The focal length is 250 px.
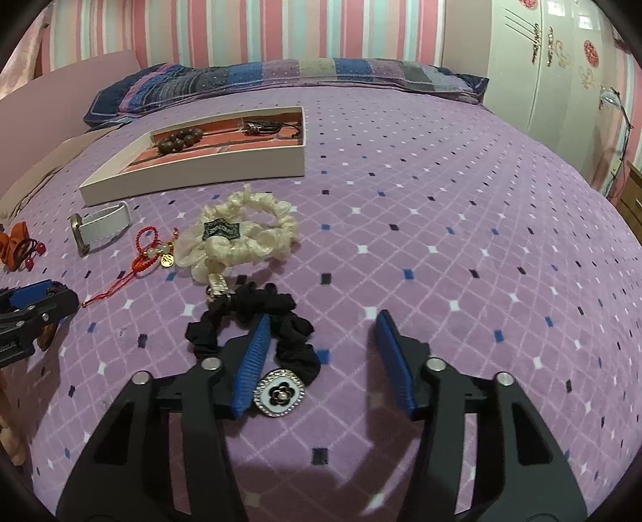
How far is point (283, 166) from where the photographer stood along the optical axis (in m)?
0.243

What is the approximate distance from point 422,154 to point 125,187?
1.325 feet

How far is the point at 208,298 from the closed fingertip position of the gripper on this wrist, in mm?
69

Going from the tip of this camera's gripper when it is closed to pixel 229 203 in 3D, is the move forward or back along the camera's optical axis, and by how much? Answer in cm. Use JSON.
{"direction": "forward", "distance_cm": 3.2}

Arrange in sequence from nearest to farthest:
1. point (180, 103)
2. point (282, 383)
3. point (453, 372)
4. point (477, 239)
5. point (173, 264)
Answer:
point (453, 372)
point (282, 383)
point (173, 264)
point (477, 239)
point (180, 103)

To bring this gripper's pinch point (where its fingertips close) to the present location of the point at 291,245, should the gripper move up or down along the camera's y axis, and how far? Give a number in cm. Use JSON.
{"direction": "up", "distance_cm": 4.3}

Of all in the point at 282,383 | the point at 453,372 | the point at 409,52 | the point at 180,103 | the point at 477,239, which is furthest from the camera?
the point at 409,52

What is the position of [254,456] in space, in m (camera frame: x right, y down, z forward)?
(-0.029, 0.087, 0.079)

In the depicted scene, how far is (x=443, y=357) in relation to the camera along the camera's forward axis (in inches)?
4.29

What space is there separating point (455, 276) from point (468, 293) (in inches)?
0.62

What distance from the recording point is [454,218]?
0.201 m

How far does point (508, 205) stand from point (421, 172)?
0.117 meters

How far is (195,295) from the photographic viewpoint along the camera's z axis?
0.138m

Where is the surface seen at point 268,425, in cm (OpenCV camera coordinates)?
(-2.3, 7.5, 8.9)

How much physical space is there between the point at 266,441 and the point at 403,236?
0.160 m

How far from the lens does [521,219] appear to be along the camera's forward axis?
0.664 feet

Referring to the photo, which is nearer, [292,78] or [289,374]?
[289,374]

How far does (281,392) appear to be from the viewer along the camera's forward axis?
0.091 metres

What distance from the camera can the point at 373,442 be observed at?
0.269 ft

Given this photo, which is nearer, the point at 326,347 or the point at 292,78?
the point at 326,347

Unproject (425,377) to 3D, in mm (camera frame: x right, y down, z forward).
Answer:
(35, 40, 70)

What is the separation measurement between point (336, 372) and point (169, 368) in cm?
8.7

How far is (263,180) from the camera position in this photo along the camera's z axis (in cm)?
24.6

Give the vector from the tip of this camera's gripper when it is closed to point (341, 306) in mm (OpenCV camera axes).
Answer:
(11, -8, 6)

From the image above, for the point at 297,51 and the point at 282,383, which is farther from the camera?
the point at 297,51

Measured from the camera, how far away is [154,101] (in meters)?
0.848

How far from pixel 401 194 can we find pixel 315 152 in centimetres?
14.0
